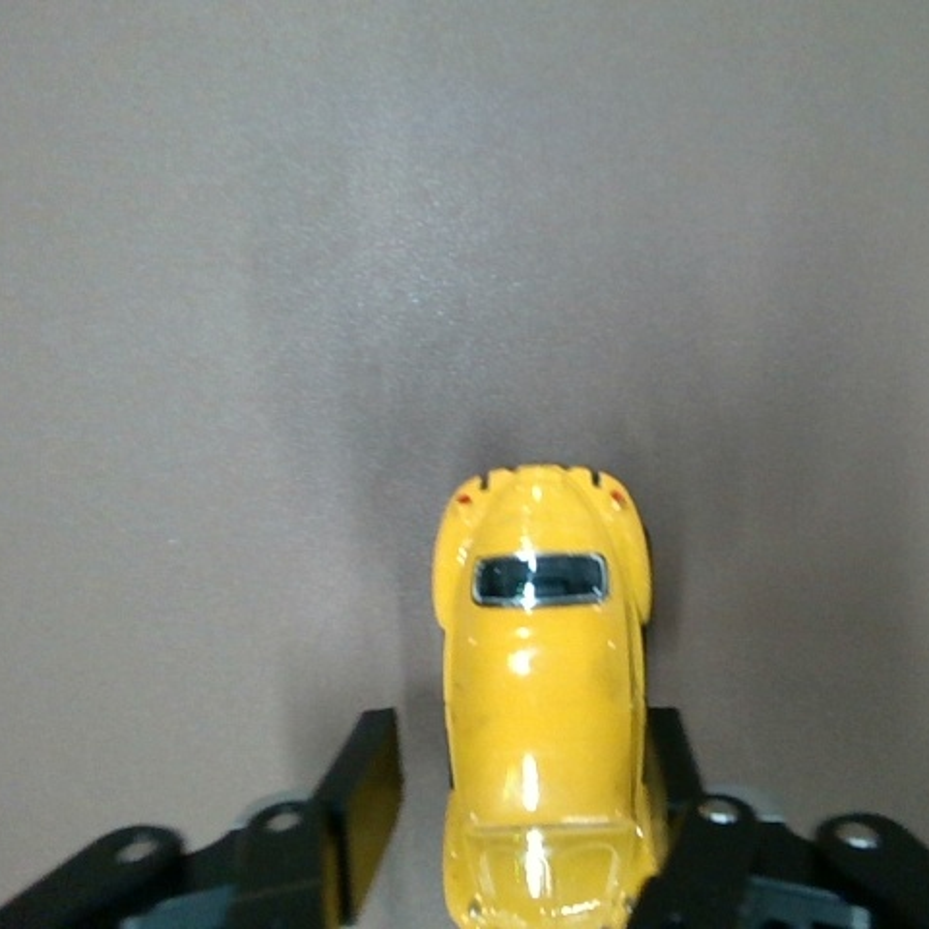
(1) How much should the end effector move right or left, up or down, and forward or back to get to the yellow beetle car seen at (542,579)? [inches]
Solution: right by 0.2in, up by 1.6in, back by 0.7in
